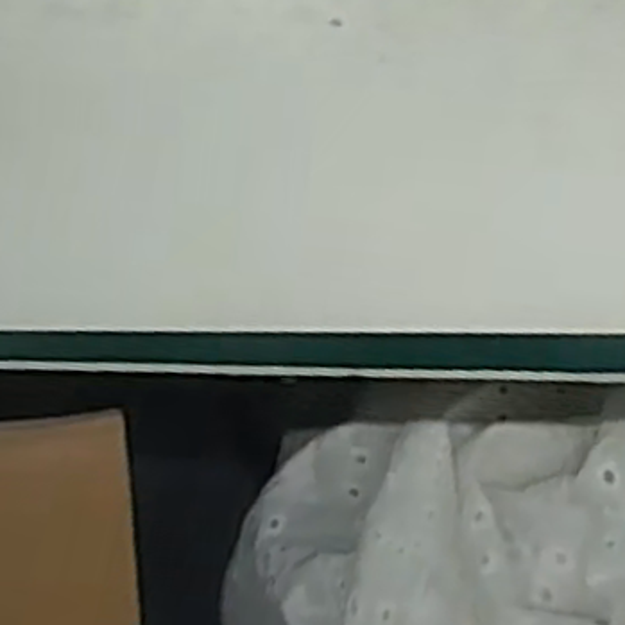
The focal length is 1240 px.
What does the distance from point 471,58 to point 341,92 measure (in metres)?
0.026

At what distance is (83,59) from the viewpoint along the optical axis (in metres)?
0.241

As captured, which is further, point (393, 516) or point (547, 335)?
point (393, 516)

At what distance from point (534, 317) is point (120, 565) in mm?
170

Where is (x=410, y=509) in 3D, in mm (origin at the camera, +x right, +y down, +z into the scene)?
(32, 64, 401)

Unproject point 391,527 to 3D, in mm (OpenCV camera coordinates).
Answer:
(25, 69, 399)

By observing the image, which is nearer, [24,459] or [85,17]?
[85,17]

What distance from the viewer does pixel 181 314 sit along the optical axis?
0.253 m

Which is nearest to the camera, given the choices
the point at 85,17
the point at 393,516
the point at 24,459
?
the point at 85,17

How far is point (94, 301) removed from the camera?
0.252 meters

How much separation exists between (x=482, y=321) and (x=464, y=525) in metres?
0.156

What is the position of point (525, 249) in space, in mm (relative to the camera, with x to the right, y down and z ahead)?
(43, -13, 249)

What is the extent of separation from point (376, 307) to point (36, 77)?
79 mm

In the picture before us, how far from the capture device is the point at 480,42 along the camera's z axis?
239 millimetres

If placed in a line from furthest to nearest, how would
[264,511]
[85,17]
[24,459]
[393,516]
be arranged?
1. [264,511]
2. [393,516]
3. [24,459]
4. [85,17]

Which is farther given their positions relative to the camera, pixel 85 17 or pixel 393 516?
pixel 393 516

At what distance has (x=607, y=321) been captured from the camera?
25.3cm

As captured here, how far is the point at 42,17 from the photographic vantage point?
23.9cm

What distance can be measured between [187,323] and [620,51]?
102mm

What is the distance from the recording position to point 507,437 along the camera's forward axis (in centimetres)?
40.0

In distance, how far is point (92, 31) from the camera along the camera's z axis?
9.42 inches

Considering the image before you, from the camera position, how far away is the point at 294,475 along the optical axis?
452 mm

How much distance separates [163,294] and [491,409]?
0.196 meters
